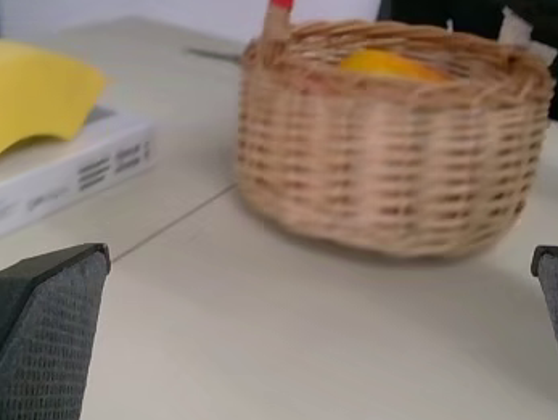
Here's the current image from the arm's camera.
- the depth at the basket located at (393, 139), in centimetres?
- approximately 33.3 centimetres
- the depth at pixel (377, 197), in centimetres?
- approximately 34.8 centimetres
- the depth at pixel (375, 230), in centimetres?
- approximately 35.7 centimetres
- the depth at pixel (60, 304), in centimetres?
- approximately 8.1 centimetres
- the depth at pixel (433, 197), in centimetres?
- approximately 34.6 centimetres
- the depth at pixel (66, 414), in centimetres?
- approximately 8.1 centimetres
